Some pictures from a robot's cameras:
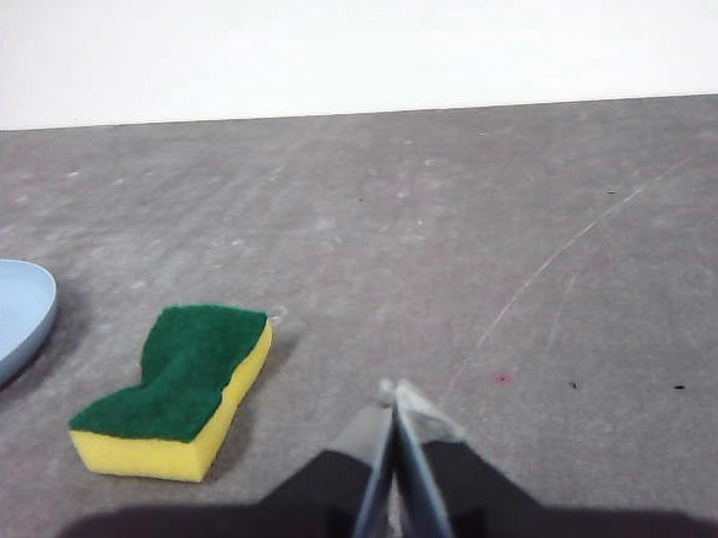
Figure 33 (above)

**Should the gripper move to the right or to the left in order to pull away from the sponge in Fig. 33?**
Right.

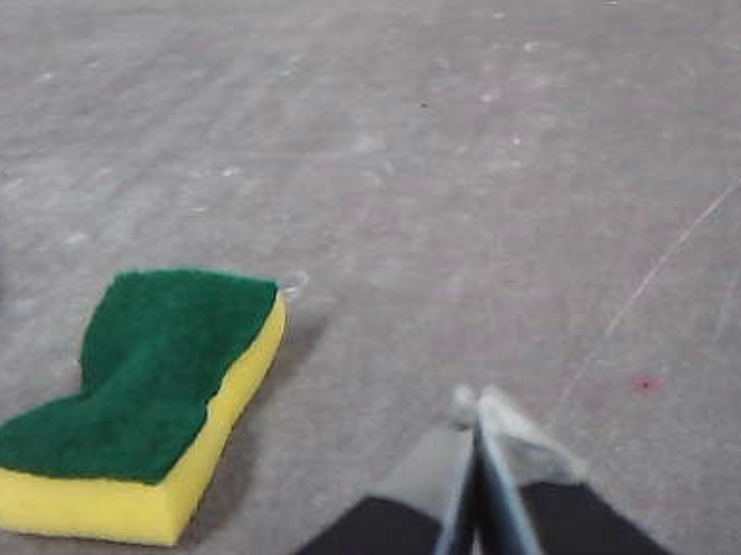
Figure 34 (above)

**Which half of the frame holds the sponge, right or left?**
Left.

